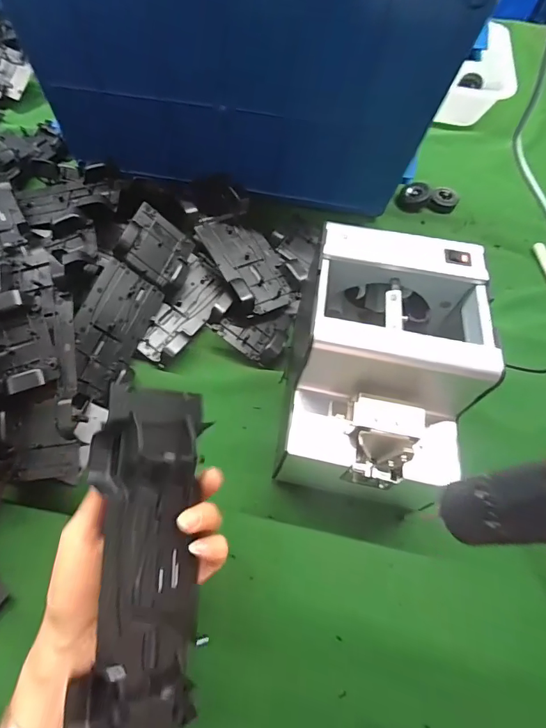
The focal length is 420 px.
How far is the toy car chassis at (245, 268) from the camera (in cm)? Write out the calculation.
Edges: (212, 219), (276, 311)
Real span ≈ 11.9 cm
Apparent span = √((276 - 212)² + (311 - 219)²) = 112 px
Depth = focal length × real span / apparent span = 420 × 11.9 / 112 = 44.6 cm
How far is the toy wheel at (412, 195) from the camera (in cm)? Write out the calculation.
Edges: (395, 198), (429, 198)
Real span ≈ 4.6 cm
Apparent span = 429 - 395 = 34 px
Depth = focal length × real span / apparent span = 420 × 4.6 / 34 = 56.8 cm
